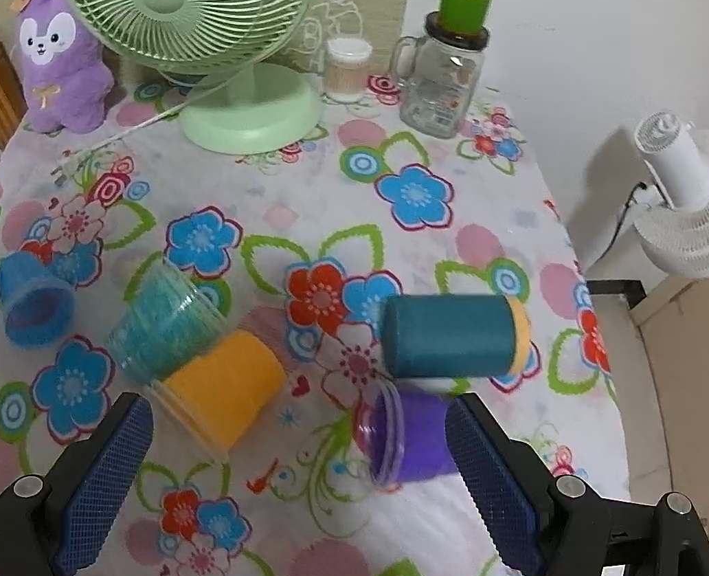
> Of pixel x=185, y=508 and pixel x=231, y=213, which one is farther from the camera?
a: pixel x=231, y=213
b: pixel x=185, y=508
a
> depth of pixel x=268, y=464
a: 44.2cm
b: 67.3cm
c: 29.0cm
d: 102.4cm
c
> Depth of pixel x=542, y=507 from the viewer?
a: 7.0cm
b: 5.0cm
a
> What's the distance to pixel x=79, y=559 from the camera position?
a: 3.2cm
b: 5.8cm
b
> Tell me if pixel x=599, y=414 is nearer to the camera than 62cm.
a: Yes
b: No
a
